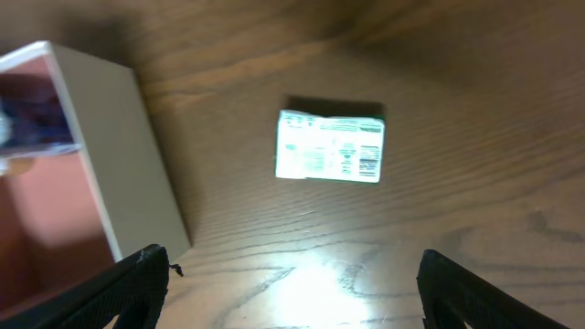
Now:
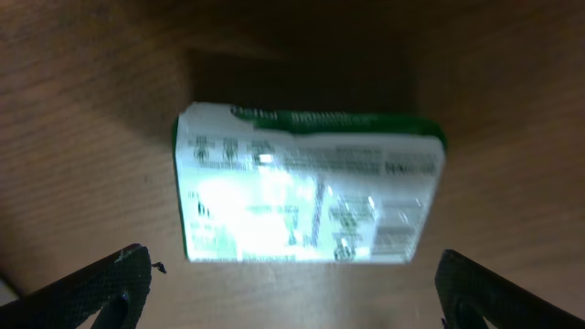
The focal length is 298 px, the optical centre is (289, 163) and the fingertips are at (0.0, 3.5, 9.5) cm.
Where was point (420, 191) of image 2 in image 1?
[375, 139]
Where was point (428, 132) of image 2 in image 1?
[377, 118]
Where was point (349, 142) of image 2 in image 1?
[345, 119]
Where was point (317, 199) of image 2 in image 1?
[333, 144]
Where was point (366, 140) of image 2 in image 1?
[351, 119]
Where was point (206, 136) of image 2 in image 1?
[290, 116]
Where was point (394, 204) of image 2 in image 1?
[365, 145]
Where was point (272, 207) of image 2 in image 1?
[315, 145]
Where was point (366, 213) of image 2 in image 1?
[353, 150]
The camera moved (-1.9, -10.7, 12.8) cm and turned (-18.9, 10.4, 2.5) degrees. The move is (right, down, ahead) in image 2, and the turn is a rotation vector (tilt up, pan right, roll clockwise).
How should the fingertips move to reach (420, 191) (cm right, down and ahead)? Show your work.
Same point in image 1: (375, 139)
Lens distortion: small
Without the rotation = (375, 139) rotated by (18.9, -10.4, -2.5) degrees = (320, 33)
Shift in y = 33 - 191 = -158 px
Pixels from centre = 33 - 163 = -130 px
Depth = (focal length * move down - pixels from centre * move ahead) / shift = (298 * (-10.7) - (-130) * 12.8) / (-158) = (-3188.6 - (-1664)) / (-158) = -1524.6 / (-158) = 9.6 cm
Right of the camera = (x - centre x) * depth / focal length = (420 - 289) * 9.6 / 298 = 4.2 cm
Down from the camera = (y - centre y) * depth / focal length = (191 - 163) * 9.6 / 298 = 0.9 cm
From the fingertips = (right, down, depth) - fingertips = (4.2, 0.9, 9.6) - (0.0, 3.5, 9.5) = (4.2, -2.6, 0.1) cm
Between the fingers? no
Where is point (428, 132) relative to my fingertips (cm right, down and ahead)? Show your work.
Same point in image 1: (377, 118)
Lens distortion: small
Without the rotation = (377, 118) rotated by (18.9, -10.4, -2.5) degrees = (322, 9)
Shift in y = 9 - 132 = -123 px
Pixels from centre = 9 - 163 = -154 px
Depth = (focal length * move down - pixels from centre * move ahead) / shift = (298 * (-10.7) - (-154) * 12.8) / (-123) = (-3188.6 - (-1971.2)) / (-123) = -1217.4 / (-123) = 9.9 cm
Right of the camera = (x - centre x) * depth / focal length = (428 - 289) * 9.9 / 298 = 4.6 cm
Down from the camera = (y - centre y) * depth / focal length = (132 - 163) * 9.9 / 298 = -1.0 cm
From the fingertips = (right, down, depth) - fingertips = (4.6, -1.0, 9.9) - (0.0, 3.5, 9.5) = (4.6, -4.5, 0.4) cm
Between the fingers? no
